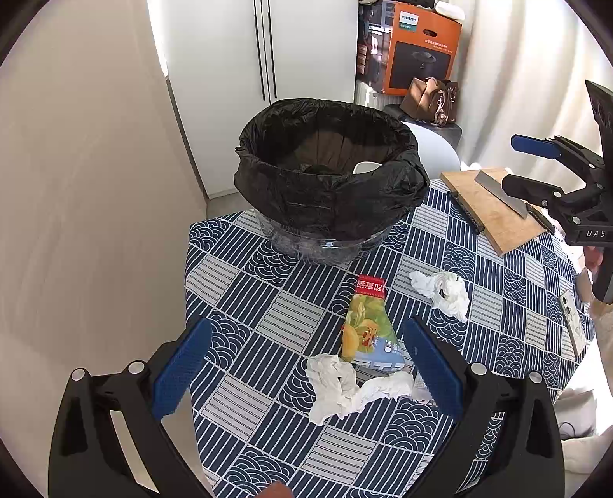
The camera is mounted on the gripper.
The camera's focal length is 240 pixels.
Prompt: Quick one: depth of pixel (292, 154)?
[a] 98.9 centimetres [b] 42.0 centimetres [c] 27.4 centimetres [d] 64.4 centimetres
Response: [b] 42.0 centimetres

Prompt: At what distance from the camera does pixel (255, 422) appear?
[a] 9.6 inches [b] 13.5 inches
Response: [a] 9.6 inches

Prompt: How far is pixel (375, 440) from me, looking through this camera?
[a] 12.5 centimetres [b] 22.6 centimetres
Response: [b] 22.6 centimetres

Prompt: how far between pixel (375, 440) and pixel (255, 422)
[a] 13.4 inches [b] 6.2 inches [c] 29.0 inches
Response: [b] 6.2 inches

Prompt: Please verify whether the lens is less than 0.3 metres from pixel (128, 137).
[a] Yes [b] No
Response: [b] No

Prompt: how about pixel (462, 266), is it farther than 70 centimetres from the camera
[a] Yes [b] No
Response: [b] No

